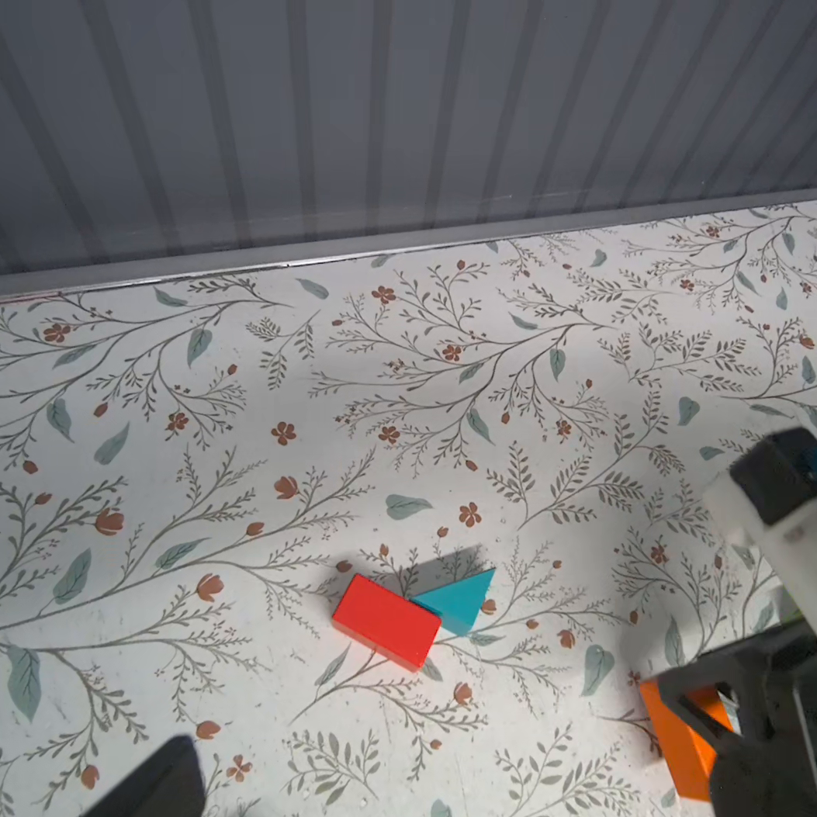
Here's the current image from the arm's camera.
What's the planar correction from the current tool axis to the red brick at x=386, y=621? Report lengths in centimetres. left by 3.8 cm / down by 12.3 cm
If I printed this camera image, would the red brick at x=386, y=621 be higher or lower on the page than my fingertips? higher
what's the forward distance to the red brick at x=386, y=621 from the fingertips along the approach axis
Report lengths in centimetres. 16.8 cm
